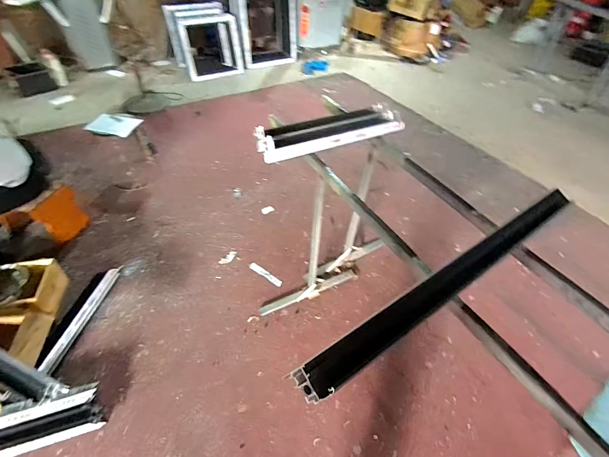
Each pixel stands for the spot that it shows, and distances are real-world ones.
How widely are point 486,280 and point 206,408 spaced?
5.507 feet

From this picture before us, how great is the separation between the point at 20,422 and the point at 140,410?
1.505ft

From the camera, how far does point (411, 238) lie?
266.5 cm

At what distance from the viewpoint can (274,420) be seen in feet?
4.709

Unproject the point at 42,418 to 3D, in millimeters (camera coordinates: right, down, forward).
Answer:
(-1109, 805, 1390)

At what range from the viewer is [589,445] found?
0.663 m

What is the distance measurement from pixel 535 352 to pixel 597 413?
0.372 m

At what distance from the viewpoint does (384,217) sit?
270.2 centimetres

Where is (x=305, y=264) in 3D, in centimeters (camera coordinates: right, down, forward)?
(0.3, 23.0, 207.1)

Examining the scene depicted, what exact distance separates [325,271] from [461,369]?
0.905 metres

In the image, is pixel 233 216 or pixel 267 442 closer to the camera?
pixel 267 442

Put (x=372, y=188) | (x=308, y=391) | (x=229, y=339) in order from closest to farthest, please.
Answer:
(x=308, y=391) → (x=229, y=339) → (x=372, y=188)

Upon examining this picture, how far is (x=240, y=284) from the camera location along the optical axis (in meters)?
1.953

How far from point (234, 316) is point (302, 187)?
1200 mm

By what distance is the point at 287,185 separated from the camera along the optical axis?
2697 millimetres

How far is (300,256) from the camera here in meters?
2.115

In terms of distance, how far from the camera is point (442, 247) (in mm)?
2549

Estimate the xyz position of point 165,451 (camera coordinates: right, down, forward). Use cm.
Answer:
(-58.6, 93.5, 137.8)

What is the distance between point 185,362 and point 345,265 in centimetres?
105.8

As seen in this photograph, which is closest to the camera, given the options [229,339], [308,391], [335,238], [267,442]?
[308,391]

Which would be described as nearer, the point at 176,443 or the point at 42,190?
the point at 176,443

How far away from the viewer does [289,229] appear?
7.549 feet

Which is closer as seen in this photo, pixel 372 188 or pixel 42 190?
pixel 42 190
